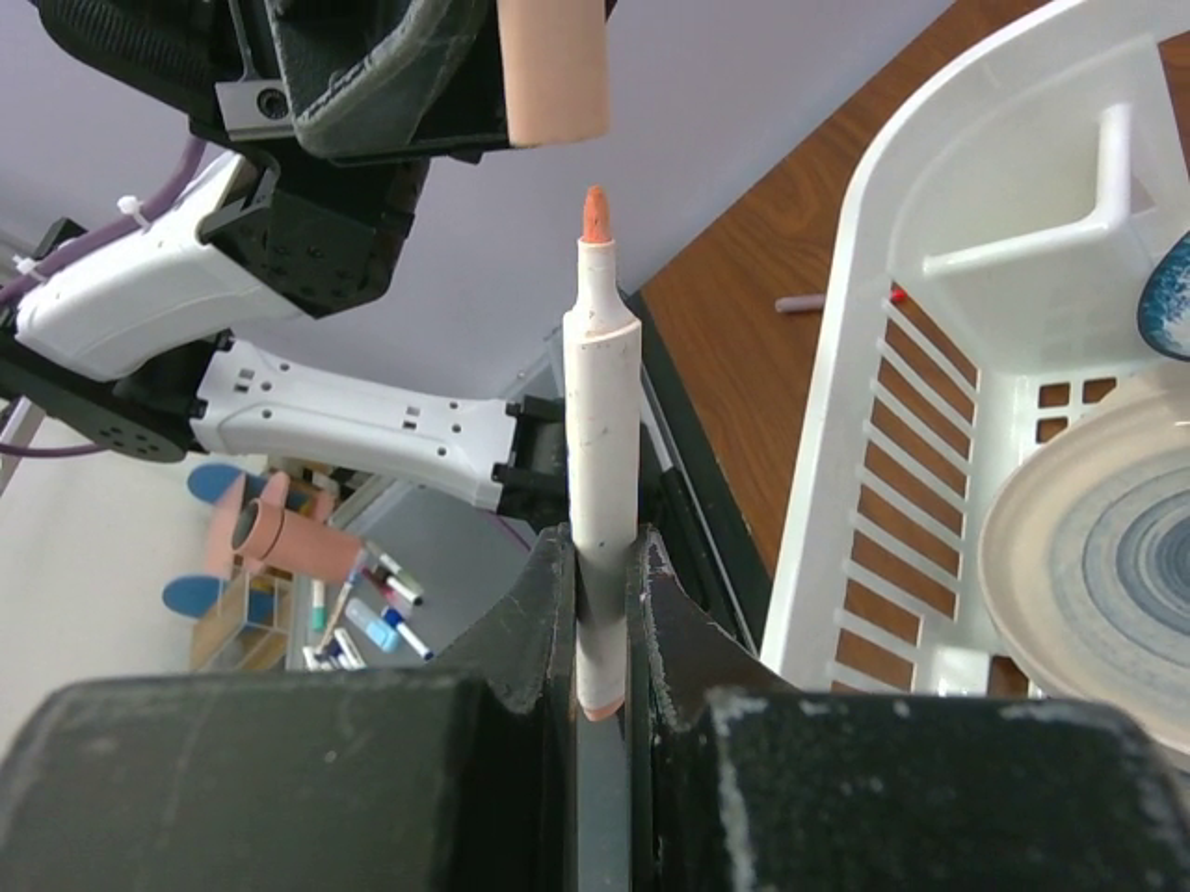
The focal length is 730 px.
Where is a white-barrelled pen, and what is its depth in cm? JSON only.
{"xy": [601, 329], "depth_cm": 11.2}
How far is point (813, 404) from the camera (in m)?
0.32
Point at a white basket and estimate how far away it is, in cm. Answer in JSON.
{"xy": [1018, 196], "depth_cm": 37.2}
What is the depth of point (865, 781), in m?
0.03
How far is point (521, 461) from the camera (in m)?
0.47
